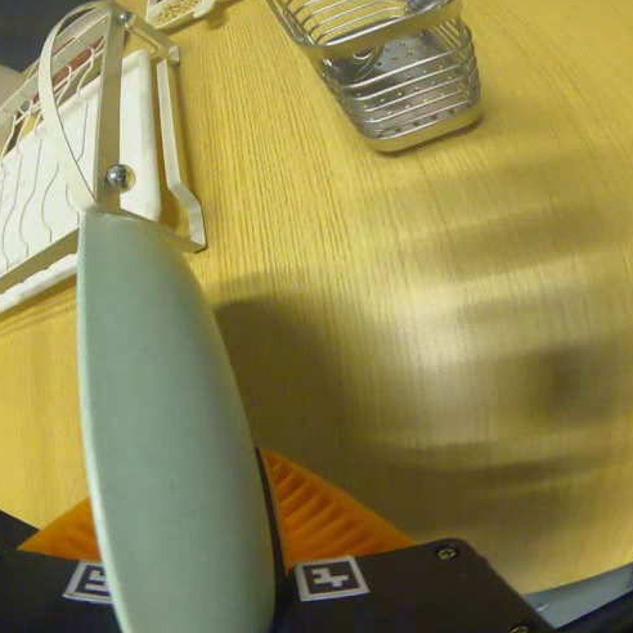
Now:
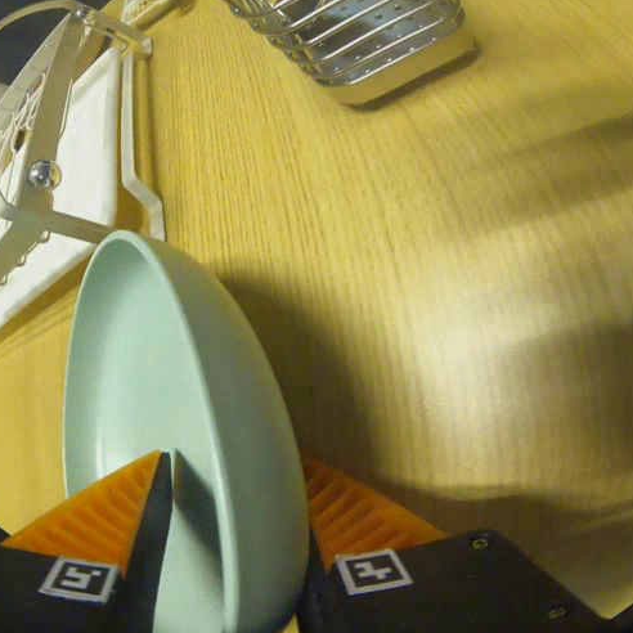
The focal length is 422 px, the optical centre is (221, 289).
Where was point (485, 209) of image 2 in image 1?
[475, 252]
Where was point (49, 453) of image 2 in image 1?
[64, 427]
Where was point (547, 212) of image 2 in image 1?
[513, 251]
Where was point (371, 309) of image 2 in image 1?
[387, 307]
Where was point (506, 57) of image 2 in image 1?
[499, 128]
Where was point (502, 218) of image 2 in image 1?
[487, 262]
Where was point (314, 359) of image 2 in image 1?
[342, 341]
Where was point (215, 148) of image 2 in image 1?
[253, 166]
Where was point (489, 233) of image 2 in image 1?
[473, 261]
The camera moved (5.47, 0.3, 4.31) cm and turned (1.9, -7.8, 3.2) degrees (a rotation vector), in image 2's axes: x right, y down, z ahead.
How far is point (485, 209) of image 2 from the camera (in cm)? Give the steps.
In image 1: (475, 252)
Lens distortion: too large to triangulate
Depth by eye ≈ 11.0 cm
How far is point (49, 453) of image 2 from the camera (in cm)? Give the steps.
In image 1: (64, 427)
Lens distortion: too large to triangulate
Depth by eye ≈ 28.6 cm
